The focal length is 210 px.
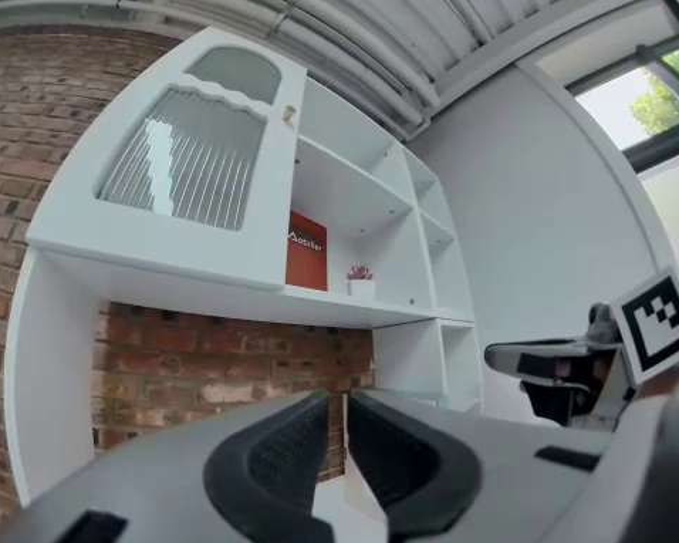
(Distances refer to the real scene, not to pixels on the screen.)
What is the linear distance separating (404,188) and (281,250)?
543 mm

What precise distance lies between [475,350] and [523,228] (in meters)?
0.663

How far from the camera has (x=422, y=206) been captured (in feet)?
3.080

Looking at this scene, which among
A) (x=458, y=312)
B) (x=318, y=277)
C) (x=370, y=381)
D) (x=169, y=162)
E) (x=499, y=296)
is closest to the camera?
(x=169, y=162)

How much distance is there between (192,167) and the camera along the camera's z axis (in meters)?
0.233

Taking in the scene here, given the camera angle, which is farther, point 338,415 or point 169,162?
point 338,415

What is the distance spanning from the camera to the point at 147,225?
0.178m

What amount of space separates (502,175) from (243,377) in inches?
56.56

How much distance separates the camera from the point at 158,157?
0.679 ft

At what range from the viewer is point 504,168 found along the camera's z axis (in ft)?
3.090

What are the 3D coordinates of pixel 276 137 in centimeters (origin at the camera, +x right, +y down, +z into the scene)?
(-10.6, -22.9, 32.7)

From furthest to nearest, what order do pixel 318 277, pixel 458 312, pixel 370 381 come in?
1. pixel 370 381
2. pixel 458 312
3. pixel 318 277

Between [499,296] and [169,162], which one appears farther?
[499,296]

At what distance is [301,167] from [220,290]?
1.118 feet

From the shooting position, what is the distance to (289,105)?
0.340 metres

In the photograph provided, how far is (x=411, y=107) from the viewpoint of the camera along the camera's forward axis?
111.3 centimetres

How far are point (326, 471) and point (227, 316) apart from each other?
540 mm

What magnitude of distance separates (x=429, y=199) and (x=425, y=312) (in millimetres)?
646

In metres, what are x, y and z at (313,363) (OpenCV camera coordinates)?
(-0.077, 0.268, 0.594)

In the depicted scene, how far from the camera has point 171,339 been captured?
395mm

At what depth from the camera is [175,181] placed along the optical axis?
0.215 metres

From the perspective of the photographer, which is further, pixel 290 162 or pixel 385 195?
pixel 385 195

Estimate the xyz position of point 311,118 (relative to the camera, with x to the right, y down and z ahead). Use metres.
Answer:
(-0.088, -0.496, 0.618)
